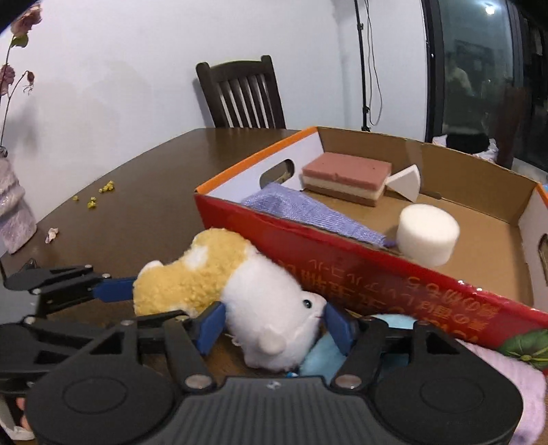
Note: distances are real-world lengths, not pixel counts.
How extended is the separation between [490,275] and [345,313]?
0.599 ft

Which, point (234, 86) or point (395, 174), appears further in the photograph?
point (234, 86)

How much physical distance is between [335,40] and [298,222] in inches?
70.60

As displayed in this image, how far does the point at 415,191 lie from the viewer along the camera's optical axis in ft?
0.89

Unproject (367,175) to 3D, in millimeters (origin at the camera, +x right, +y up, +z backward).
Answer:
(109, 86, -280)

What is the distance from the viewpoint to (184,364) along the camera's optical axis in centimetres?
6.6

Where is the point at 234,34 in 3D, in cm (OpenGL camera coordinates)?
(-16.1, 83.9, -73.4)

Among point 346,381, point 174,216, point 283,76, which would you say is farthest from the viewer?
point 283,76

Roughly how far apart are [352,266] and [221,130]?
67.4cm

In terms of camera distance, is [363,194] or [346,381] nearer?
[346,381]

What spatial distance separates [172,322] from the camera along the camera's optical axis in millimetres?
94

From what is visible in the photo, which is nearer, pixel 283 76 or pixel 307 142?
pixel 307 142

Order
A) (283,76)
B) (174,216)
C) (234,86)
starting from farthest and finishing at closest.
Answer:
(283,76) → (234,86) → (174,216)

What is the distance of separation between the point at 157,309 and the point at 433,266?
8.98 inches

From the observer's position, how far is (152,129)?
0.68m

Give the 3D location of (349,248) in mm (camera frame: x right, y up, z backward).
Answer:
(43, -1, -142)

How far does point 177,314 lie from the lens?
138 millimetres

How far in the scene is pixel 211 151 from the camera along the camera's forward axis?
1.764ft

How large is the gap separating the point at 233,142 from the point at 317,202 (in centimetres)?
41.1

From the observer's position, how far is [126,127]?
1.973ft

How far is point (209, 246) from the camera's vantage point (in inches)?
6.74

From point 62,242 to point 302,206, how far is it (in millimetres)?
429

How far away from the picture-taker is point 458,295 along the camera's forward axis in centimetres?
10.7
